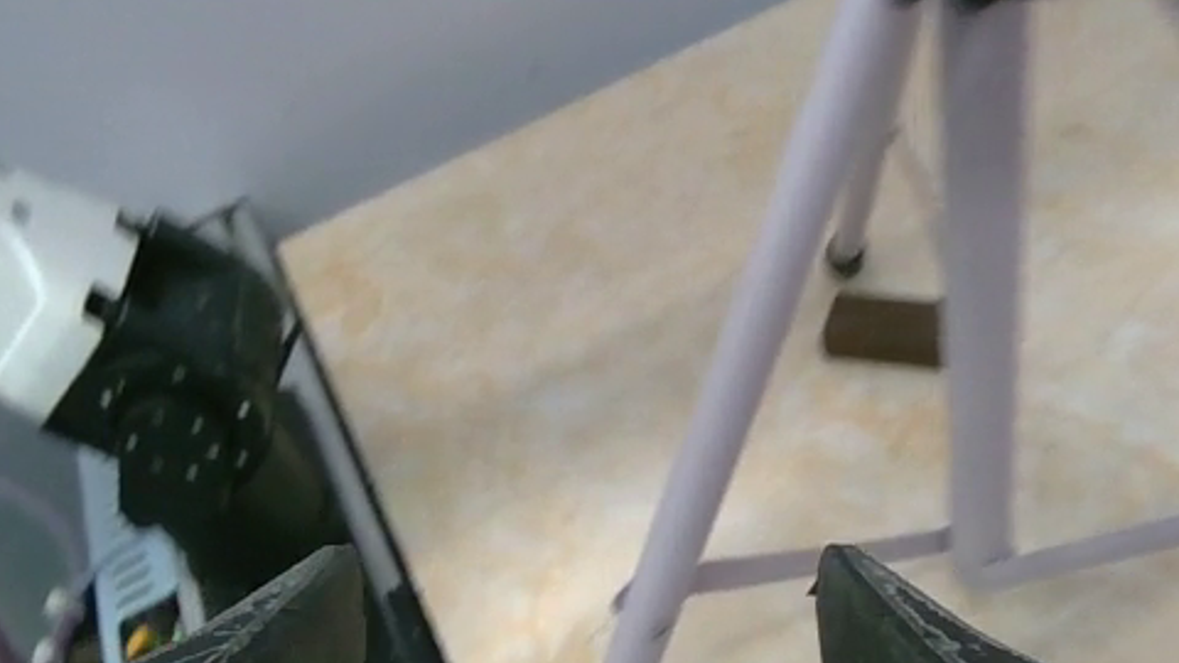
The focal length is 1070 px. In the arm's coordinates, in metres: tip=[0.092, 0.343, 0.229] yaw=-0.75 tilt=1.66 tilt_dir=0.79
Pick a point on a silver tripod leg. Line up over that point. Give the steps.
Silver tripod leg: pixel (846, 109)
Going straight down, the gripper lands: below the image
Error right in the image ≈ 0.050 m
Error up in the image ≈ 0.086 m
Image right, in the arm's axes = (cos(yaw), sin(yaw)) = (cos(-0.75), sin(-0.75)) = (0.732, -0.682)
Image up, in the arm's axes = (-sin(yaw), cos(yaw)) = (0.682, 0.732)
Move = error right × image right + error up × image up = 0.050 × (0.732, -0.682) + 0.086 × (0.682, 0.732) = (0.095, 0.029) m
New position = tip + move = (0.092, 0.343) + (0.095, 0.029) = (0.187, 0.372) m
Distance to move = √(0.095² + 0.029²) = 0.099 m
Lined up before moving (within 0.02 m)? 0.099 ≥ 0.02, so no
